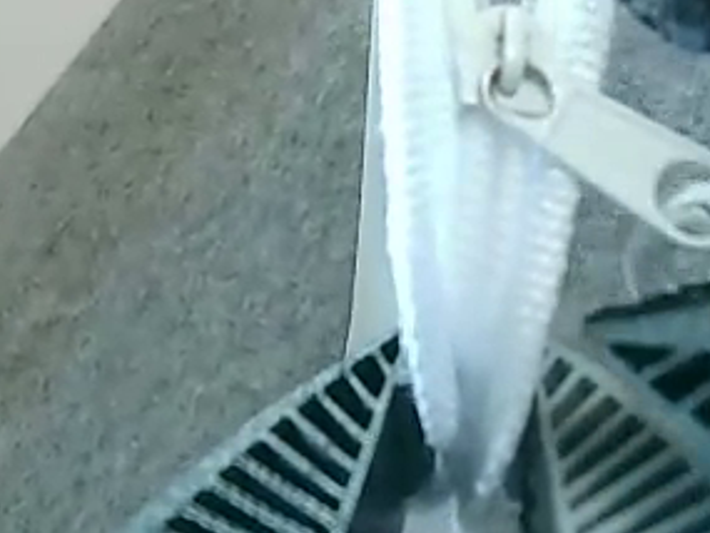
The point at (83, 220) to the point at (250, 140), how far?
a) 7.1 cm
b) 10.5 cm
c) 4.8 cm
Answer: a
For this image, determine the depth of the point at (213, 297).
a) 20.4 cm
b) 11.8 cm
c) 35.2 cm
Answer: c
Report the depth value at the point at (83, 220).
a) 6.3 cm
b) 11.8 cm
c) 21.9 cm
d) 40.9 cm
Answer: d
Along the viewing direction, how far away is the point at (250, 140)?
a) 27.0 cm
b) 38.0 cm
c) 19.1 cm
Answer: b
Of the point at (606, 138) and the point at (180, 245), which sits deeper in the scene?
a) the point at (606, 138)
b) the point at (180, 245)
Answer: b
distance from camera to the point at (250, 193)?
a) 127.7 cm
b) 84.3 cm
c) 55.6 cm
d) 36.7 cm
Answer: d
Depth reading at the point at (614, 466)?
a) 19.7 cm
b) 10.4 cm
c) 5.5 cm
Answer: b
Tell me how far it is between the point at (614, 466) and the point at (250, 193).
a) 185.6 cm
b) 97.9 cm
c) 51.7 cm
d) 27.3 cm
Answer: d
